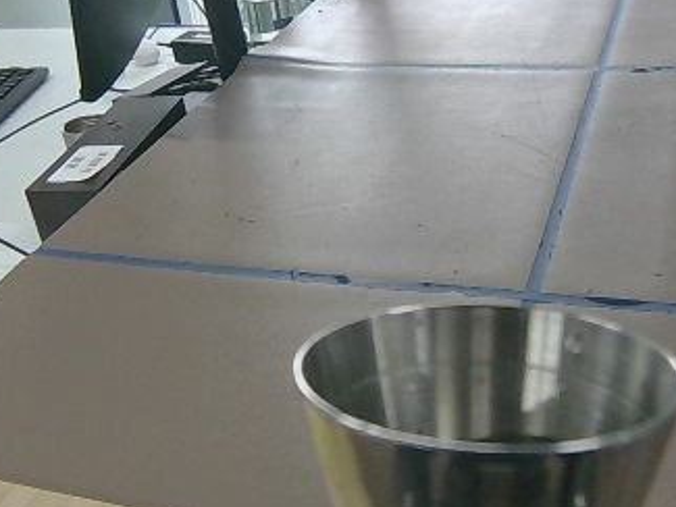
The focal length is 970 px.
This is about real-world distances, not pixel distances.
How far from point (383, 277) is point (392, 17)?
0.58 m

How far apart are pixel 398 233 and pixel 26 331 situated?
0.898 feet

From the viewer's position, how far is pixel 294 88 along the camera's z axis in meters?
1.01

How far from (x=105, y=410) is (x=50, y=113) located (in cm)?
80.6

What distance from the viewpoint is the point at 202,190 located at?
83.9 centimetres

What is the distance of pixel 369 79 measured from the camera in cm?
100.8

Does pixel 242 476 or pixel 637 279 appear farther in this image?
pixel 637 279

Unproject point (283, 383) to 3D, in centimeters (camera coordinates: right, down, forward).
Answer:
(-3.3, 7.9, 60.3)

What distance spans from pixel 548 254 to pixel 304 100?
1.265 ft

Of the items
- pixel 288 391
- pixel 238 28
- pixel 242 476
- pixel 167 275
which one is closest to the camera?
pixel 242 476

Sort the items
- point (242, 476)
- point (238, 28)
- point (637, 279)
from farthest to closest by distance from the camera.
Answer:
point (238, 28), point (637, 279), point (242, 476)

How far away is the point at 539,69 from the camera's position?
0.97m

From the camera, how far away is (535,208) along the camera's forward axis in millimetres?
738

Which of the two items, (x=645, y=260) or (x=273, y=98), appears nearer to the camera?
(x=645, y=260)

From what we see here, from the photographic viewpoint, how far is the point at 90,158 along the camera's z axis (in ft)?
3.33

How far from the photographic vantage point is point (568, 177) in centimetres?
77.2

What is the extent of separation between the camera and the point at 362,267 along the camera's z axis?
2.302 ft

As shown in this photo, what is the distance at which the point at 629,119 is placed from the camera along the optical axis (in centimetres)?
84.4

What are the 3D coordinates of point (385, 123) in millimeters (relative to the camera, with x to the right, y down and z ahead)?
(45, -123, 906)

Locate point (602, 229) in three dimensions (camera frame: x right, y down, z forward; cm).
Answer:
(19.4, -1.7, 69.9)

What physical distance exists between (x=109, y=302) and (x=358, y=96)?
0.38 meters

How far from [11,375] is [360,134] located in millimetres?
386

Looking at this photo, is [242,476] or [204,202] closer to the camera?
[242,476]
